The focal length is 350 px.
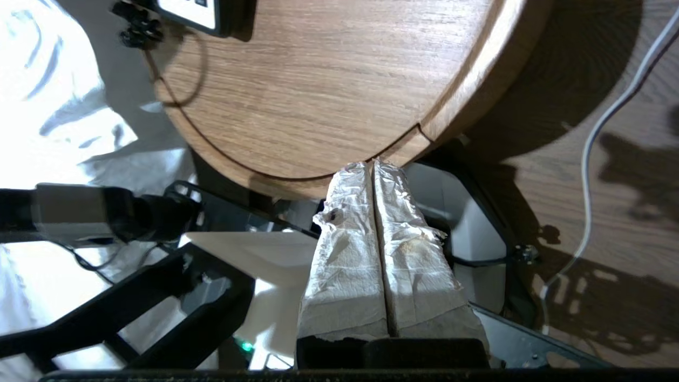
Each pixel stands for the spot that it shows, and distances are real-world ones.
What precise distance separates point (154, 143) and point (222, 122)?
1.648 ft

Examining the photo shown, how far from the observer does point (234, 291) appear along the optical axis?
0.903 ft

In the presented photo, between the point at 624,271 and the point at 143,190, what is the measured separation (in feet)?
3.350

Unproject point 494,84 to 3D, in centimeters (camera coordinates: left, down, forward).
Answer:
(-9.9, -6.8, 22.1)

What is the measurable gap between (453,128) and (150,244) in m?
0.598

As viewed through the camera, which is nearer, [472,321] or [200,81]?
[472,321]

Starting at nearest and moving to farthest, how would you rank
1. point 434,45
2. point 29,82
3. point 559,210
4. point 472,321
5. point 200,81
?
point 472,321 → point 434,45 → point 200,81 → point 29,82 → point 559,210

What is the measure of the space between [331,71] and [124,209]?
452 mm

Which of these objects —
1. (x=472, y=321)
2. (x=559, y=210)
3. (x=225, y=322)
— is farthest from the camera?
(x=559, y=210)

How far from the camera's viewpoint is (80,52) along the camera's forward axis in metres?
0.570

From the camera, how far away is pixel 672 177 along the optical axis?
1.975 ft

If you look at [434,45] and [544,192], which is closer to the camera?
[434,45]

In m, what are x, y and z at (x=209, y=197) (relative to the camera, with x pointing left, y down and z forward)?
(0.243, 0.012, 0.647)

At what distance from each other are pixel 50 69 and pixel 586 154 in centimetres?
96.4

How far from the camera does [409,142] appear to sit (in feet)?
0.765

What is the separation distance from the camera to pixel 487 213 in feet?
1.875

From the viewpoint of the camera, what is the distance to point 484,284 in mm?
593

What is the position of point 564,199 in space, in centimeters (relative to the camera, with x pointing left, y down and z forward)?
(-46.3, 1.7, 70.7)

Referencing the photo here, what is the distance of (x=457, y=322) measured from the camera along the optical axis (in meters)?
0.077

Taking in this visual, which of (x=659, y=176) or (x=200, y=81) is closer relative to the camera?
(x=200, y=81)

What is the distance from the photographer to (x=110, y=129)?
0.623m

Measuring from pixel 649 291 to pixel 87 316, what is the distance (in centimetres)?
91.0

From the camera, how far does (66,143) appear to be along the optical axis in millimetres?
613
